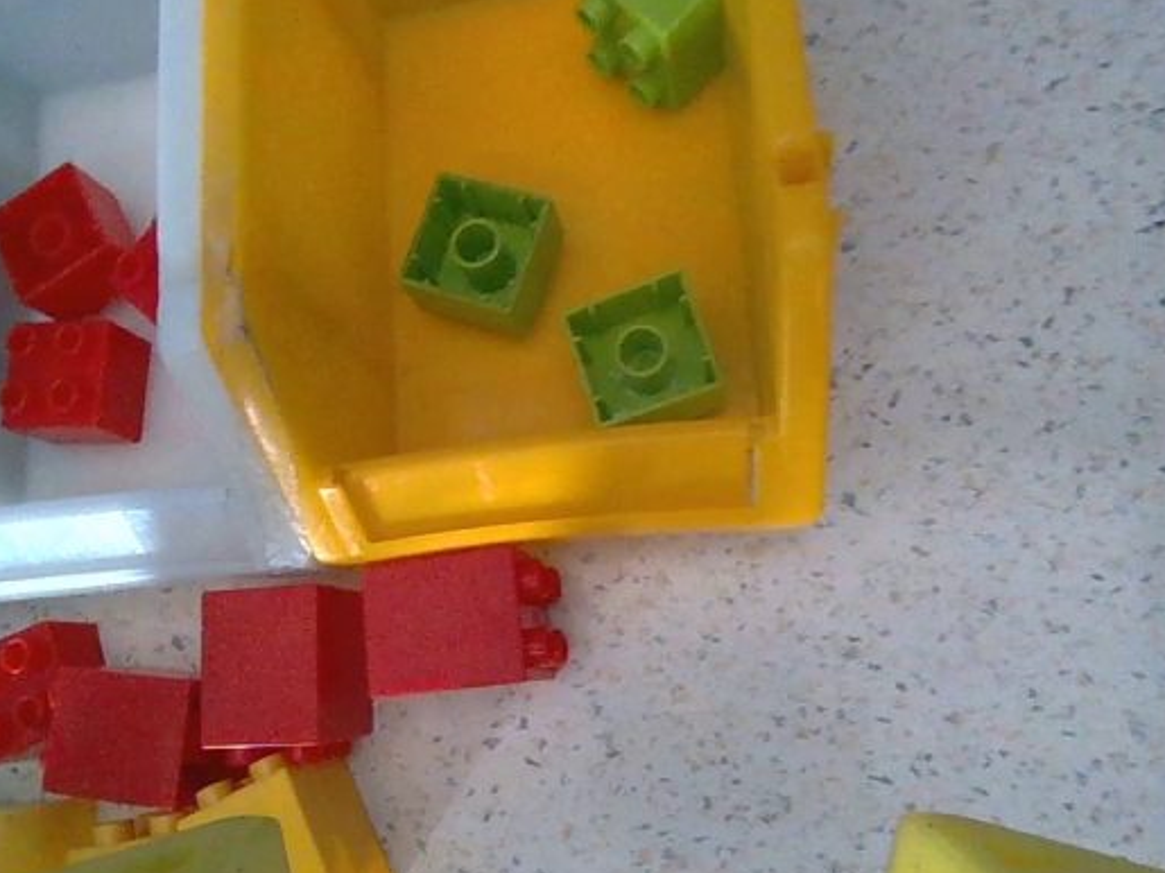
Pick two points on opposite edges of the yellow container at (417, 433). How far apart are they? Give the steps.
Real size ≈ 12.1 cm
Edge pixels: (204, 272), (831, 272)
Size in pixels = 831 - 204 = 627 px
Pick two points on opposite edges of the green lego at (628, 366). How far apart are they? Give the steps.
Real size ≈ 3.2 cm
Edge pixels: (584, 383), (707, 338)
Size in pixels = sqrt((707 - 584)^2 + (383 - 338)^2) = 131 px
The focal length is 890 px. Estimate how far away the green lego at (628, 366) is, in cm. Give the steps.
Depth = focal length * real size / size in pixels = 890 * 3.2 / 131 = 21.7 cm
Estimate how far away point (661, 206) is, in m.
0.24
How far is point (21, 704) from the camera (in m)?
0.23
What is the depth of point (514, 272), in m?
0.23
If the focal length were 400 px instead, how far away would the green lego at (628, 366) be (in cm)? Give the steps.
Depth = focal length * real size / size in pixels = 400 * 3.2 / 131 = 9.8 cm
